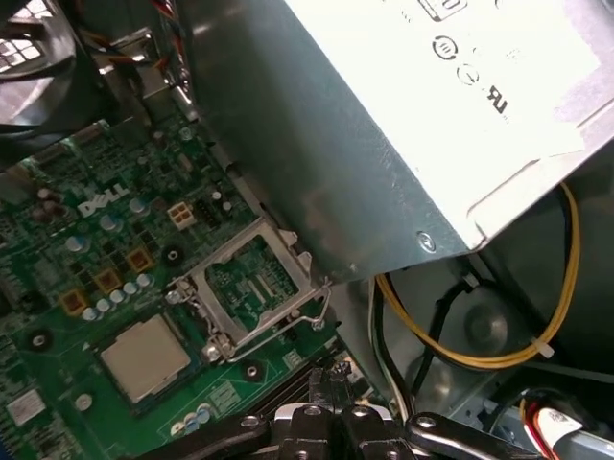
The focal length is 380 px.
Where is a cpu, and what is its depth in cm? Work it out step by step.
Pixel: (143, 355)
Edge pixels: (114, 378), (178, 337)
Size in the image = √((178 - 114)² + (378 - 337)²) = 76 px
Physical size ≈ 3.5 cm
Distance from the camera = focal length · physical size / size in the image = 380 · 3.5 / 76 = 17.5 cm
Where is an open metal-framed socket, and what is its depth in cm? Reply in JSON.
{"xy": [253, 279], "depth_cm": 21.1}
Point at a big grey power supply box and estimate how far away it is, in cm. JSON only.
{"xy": [431, 96], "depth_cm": 8.6}
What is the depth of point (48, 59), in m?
0.15
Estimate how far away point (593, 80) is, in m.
0.10
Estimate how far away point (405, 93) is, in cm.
8.5
